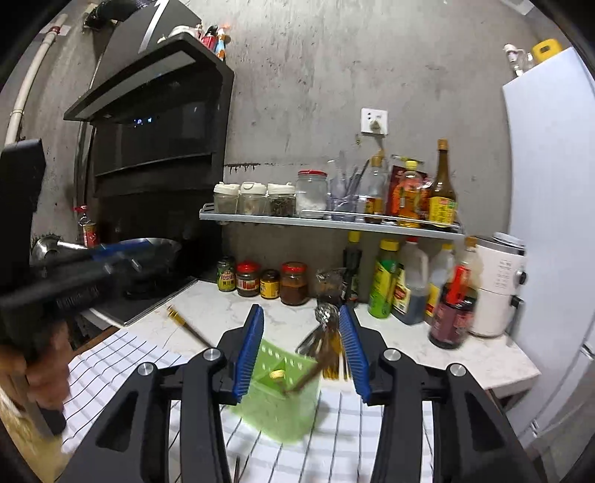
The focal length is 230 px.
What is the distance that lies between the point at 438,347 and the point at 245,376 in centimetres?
61.0

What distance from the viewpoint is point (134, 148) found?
74.1 centimetres

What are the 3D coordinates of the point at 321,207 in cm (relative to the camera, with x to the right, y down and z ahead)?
(6.0, -13.0, 63.8)

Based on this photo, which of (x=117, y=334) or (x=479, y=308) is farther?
(x=479, y=308)

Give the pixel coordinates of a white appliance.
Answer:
[498, 282]

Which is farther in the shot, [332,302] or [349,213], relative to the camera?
[332,302]

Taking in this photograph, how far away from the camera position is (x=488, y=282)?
1.547 ft

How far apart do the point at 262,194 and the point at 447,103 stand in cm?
72.4

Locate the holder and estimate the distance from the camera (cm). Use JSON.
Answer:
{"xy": [280, 398], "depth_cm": 23.5}

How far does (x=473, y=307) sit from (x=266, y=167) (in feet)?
2.484

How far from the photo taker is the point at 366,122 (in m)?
0.629

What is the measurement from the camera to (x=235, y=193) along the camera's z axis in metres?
0.681

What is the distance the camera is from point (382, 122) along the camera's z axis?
0.616 meters

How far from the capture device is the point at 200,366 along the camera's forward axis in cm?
6.8

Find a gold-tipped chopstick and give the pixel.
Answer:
(186, 327)

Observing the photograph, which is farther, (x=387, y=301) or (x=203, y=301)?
(x=203, y=301)

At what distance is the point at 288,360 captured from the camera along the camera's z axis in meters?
0.323

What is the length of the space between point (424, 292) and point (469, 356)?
0.242 metres

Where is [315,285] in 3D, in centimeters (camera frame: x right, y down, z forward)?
(5.2, 10.9, 78.7)

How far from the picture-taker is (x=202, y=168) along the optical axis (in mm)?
725
